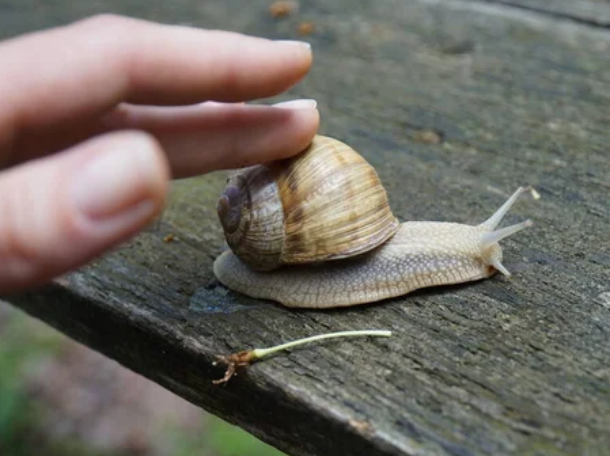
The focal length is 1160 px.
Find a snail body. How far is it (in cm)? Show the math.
Position in the image: (368, 265)
Edges: (213, 265), (529, 224)
Size in pixels = sqrt((529 - 213)^2 + (265 - 224)^2) = 319 px
Physical size: about 7.2 cm
Distance = focal length * physical size / size in pixels = 1160 * 7.2 / 319 = 26.2 cm
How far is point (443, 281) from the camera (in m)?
0.26
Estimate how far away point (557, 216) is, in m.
0.27
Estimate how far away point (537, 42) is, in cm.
33.9
